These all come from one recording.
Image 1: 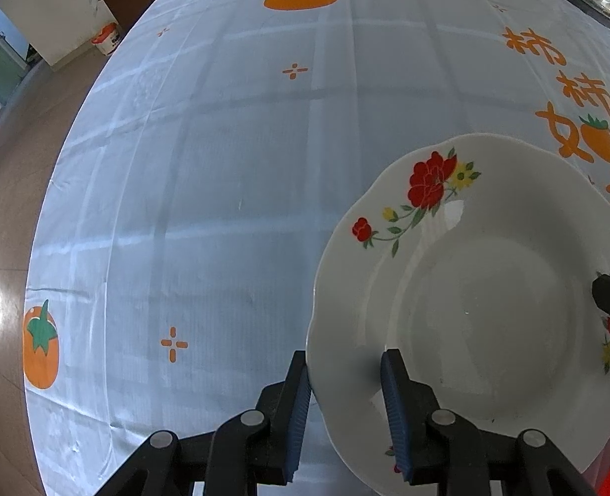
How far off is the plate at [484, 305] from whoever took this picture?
12.5 cm
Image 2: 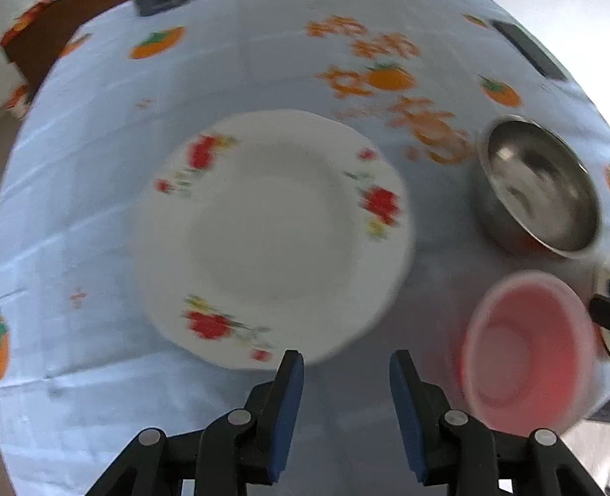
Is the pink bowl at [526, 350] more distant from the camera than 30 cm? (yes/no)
no
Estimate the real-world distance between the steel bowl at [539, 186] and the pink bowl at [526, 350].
14.5 cm
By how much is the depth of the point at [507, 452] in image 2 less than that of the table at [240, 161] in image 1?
14.7 cm
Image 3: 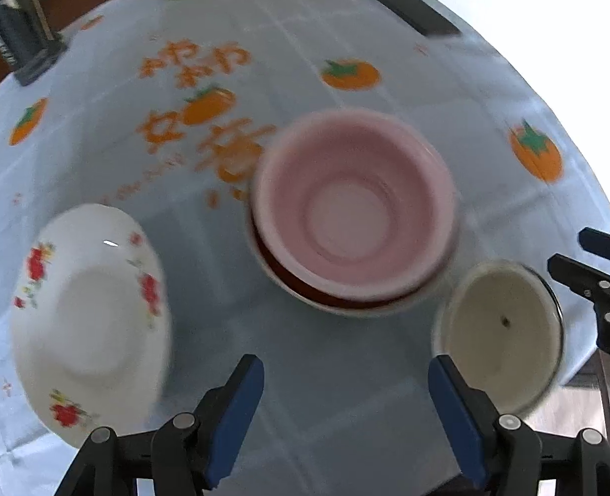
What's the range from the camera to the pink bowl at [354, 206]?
21.8 cm
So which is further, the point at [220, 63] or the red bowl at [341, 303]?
the point at [220, 63]
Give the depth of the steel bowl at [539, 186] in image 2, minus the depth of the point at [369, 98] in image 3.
-6.1 cm
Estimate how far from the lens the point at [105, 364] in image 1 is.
17.6 cm
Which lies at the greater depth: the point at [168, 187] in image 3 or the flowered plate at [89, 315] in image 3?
the point at [168, 187] in image 3
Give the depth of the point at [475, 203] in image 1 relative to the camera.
12.5 cm
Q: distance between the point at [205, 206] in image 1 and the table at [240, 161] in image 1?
3.8 cm
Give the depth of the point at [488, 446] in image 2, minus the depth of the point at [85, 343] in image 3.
-13.5 cm
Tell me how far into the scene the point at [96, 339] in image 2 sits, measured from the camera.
20.2 cm
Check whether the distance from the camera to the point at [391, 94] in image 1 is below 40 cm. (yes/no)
yes
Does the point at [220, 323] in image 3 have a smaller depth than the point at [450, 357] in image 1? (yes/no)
no
